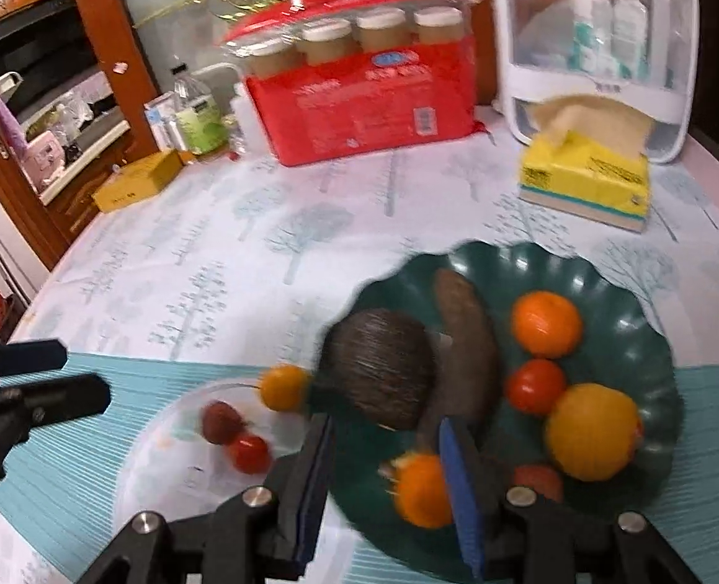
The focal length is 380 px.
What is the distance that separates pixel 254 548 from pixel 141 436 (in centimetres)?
26.8

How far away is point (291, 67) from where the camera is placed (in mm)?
401

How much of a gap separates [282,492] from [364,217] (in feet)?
1.109

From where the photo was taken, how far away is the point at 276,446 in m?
0.236

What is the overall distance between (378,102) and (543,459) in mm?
425

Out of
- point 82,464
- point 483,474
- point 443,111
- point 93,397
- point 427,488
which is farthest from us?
point 443,111

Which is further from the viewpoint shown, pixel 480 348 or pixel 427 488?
pixel 480 348

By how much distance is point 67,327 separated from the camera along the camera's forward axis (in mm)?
404

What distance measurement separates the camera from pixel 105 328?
375 millimetres

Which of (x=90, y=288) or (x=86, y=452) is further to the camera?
(x=90, y=288)

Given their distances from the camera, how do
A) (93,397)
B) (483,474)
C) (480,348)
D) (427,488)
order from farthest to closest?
(480,348) → (427,488) → (93,397) → (483,474)

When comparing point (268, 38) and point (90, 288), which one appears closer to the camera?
point (268, 38)

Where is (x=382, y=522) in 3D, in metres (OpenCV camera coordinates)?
(0.010, 0.118, 0.170)

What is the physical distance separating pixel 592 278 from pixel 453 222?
0.150m

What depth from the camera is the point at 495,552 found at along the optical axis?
6.0 cm

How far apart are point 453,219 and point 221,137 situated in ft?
1.564

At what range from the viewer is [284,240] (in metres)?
0.396

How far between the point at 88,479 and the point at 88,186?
1.503m

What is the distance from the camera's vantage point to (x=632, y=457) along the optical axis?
15.7 centimetres

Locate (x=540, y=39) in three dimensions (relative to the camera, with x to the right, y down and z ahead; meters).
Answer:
(0.227, -0.341, 0.377)

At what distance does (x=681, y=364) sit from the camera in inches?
7.84

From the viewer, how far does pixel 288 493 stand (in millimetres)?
79

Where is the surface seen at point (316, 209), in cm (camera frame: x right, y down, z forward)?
(-4.9, -9.4, 42.4)
